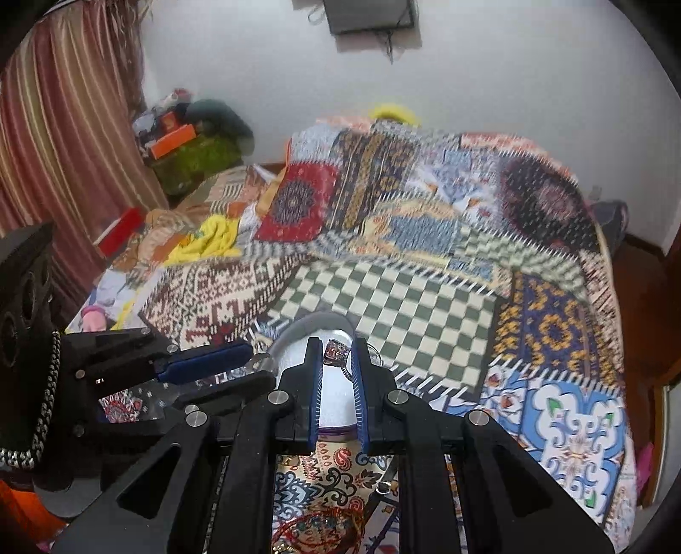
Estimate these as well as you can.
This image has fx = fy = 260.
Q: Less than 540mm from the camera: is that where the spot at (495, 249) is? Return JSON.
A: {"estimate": true}
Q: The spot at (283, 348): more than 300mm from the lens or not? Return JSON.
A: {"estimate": false}
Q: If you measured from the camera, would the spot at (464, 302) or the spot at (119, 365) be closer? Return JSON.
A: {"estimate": "spot at (119, 365)"}
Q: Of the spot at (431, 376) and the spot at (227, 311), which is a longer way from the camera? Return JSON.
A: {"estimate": "spot at (227, 311)"}
